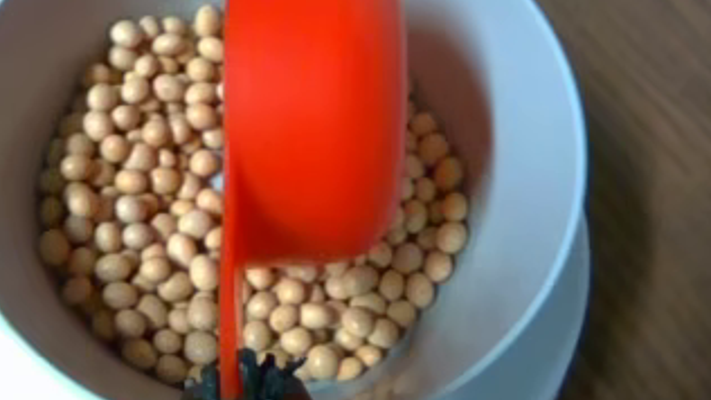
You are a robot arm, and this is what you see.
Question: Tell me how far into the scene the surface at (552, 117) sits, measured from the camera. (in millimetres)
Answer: 144 mm.

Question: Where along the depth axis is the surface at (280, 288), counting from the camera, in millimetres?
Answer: 159 mm.

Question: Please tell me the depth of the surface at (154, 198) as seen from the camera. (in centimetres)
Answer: 15.8 cm.

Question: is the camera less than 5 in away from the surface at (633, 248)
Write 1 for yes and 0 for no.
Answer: 0

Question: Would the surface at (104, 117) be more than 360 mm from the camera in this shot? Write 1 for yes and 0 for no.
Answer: 0

